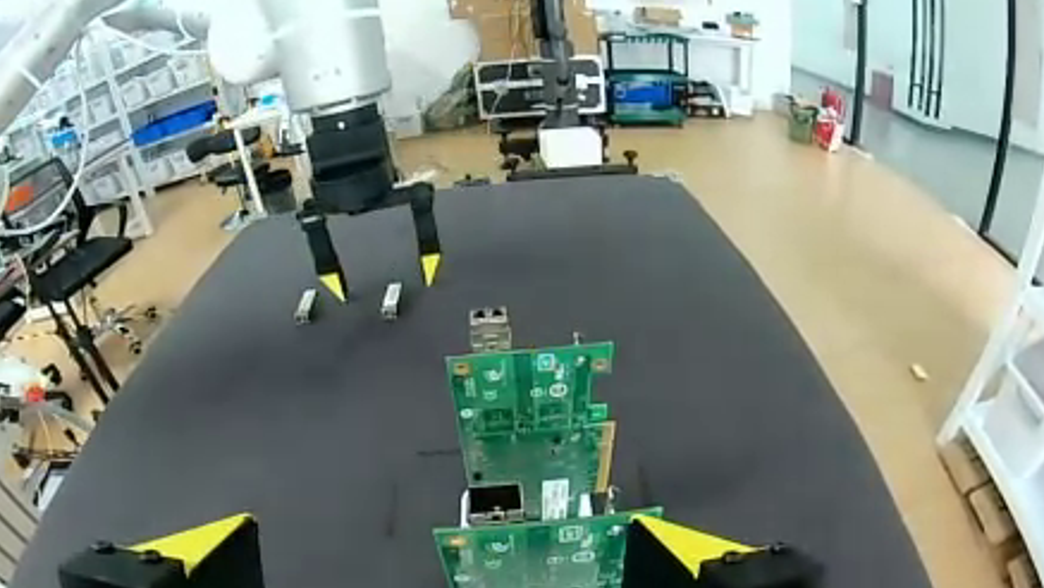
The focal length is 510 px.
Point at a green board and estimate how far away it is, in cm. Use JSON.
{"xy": [531, 424], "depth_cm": 21.2}
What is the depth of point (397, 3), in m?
2.947
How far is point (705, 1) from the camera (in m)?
2.944
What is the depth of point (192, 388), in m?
0.440
